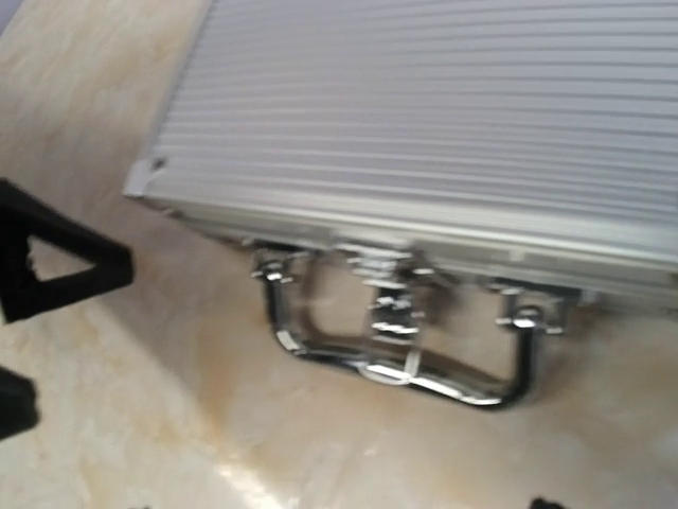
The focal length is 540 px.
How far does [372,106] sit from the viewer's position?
155 millimetres

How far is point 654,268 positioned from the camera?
10.9 centimetres

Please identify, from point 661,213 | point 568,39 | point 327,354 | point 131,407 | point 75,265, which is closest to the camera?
point 661,213

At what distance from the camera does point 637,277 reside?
0.387 feet

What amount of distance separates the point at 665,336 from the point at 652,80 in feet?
0.26

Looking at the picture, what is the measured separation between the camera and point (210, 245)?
257 millimetres

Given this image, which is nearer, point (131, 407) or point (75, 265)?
point (131, 407)

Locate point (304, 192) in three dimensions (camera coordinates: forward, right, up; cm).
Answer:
(15.8, -0.9, 1.8)

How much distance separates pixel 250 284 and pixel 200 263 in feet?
0.11

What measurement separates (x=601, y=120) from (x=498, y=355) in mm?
87

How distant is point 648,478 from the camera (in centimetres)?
14.0

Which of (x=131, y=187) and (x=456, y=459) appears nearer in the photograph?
(x=456, y=459)

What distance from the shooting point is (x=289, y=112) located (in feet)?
0.56

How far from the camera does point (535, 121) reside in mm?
128

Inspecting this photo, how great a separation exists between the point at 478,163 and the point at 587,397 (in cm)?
8.3

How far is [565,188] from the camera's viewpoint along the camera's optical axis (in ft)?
0.39

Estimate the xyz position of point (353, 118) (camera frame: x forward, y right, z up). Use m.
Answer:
(0.158, 0.006, 0.040)

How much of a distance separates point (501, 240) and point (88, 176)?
0.29 metres

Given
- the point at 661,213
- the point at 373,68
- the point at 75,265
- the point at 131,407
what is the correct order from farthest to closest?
the point at 75,265 → the point at 131,407 → the point at 373,68 → the point at 661,213

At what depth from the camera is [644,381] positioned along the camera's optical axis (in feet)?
0.49

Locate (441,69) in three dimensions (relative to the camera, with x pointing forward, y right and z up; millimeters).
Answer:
(147, 30, 53)

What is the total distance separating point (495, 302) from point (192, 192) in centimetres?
11.1

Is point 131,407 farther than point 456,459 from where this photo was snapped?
Yes
